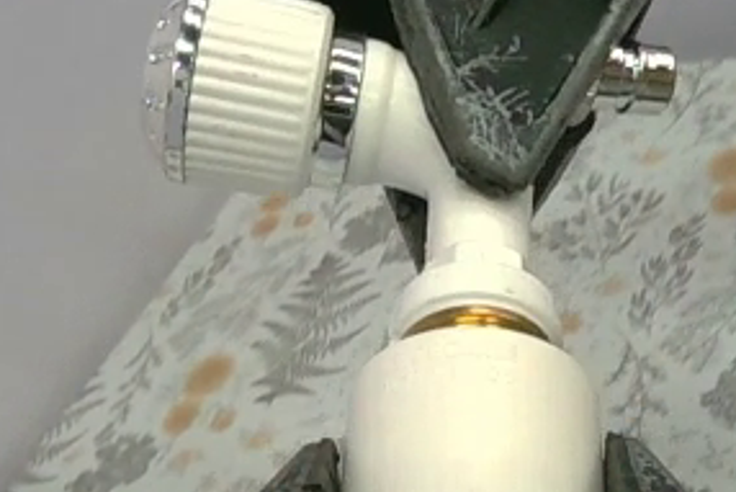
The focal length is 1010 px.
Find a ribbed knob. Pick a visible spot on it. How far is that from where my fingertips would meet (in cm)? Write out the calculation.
Where the fingertips would meet: pixel (477, 471), depth ≈ 14.9 cm
Ribbed knob: pixel (238, 52), depth ≈ 17.0 cm
Ahead = object depth - fingertip depth = 17.0 - 14.9 = 2.1 cm
Right of the fingertips ≈ -4.1 cm
Down from the fingertips ≈ -6.8 cm
Straight-line distance = sqrt(ahead^2 + right^2 + down^2) = sqrt(2.1^2 + (-4.1)^2 + (-6.8)^2) = 8.2 cm
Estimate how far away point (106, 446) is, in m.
0.727
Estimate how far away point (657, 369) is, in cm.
59.9
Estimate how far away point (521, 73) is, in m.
0.179
